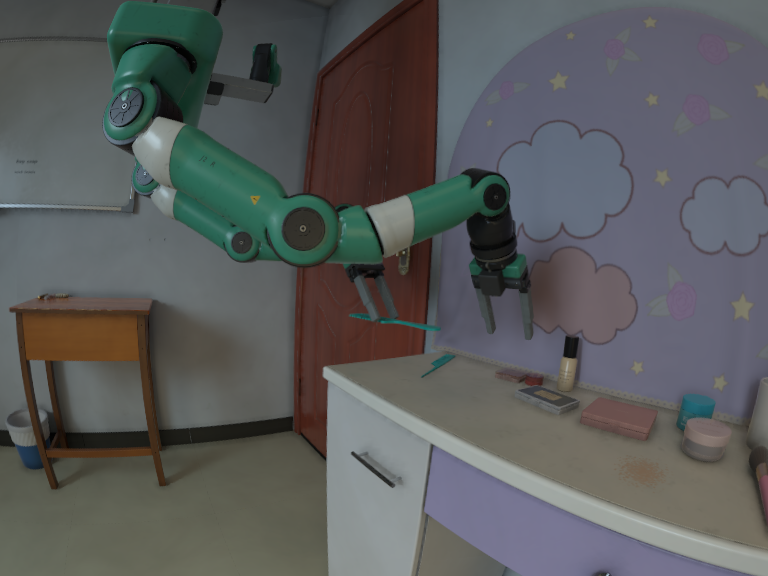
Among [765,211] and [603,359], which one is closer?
[765,211]

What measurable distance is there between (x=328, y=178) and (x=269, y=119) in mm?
522

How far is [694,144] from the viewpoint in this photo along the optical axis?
40.5 centimetres

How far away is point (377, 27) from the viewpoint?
49.82 inches

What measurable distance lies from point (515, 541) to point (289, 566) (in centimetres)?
91.7

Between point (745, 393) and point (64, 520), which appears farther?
point (64, 520)

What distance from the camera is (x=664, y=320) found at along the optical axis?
47.3cm

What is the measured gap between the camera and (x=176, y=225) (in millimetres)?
1435

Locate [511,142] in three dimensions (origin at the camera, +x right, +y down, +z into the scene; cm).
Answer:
(30.3, -34.6, 74.3)

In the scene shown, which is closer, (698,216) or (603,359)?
(698,216)

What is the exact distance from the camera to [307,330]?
172.5 centimetres

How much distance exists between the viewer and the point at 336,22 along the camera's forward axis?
163.8 cm

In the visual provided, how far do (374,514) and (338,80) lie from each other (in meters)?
1.799

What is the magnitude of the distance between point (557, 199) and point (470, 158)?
0.933ft

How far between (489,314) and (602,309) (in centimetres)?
24.3

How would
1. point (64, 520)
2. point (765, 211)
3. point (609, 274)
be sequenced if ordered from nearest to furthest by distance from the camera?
point (765, 211)
point (609, 274)
point (64, 520)

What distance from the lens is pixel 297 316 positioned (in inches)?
71.00

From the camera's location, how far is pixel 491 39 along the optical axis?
800 mm

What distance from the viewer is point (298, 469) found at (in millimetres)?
1465

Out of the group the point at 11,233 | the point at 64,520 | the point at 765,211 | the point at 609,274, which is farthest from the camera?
the point at 11,233

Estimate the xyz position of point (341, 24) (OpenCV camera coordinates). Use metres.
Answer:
(-0.242, -1.499, 1.582)

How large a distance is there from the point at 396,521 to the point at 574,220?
660 millimetres

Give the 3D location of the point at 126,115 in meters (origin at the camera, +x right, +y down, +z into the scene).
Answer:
(-0.331, -0.222, 0.324)
